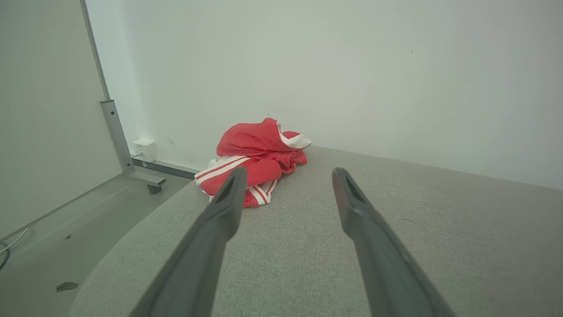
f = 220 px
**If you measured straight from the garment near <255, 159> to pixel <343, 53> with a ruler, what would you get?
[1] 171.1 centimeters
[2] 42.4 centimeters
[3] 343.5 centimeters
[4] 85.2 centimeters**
2

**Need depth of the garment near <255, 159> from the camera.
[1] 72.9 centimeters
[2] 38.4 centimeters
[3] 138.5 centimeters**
2

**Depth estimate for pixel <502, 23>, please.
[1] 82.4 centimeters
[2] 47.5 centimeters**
2

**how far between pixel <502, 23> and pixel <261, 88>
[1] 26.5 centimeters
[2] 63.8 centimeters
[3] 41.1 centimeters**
2

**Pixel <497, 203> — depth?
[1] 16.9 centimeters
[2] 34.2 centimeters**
2

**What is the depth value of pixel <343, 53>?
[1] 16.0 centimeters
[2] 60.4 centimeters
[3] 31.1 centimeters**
2

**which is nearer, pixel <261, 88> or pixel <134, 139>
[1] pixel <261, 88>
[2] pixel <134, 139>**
1

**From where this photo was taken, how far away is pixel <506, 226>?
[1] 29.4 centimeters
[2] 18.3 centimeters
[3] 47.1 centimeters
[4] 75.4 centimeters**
1

